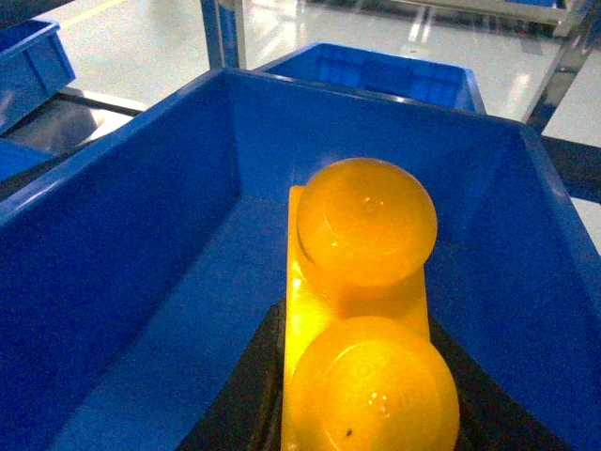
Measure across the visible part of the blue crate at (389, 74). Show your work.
Actual size ≈ 32.7 cm
Edge pixels: (286, 56), (478, 91)
Size in pixels = √((478 - 286)² + (91 - 56)²) = 195 px
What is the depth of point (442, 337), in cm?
7.5
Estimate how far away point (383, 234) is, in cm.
6.5
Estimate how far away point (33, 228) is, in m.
0.229
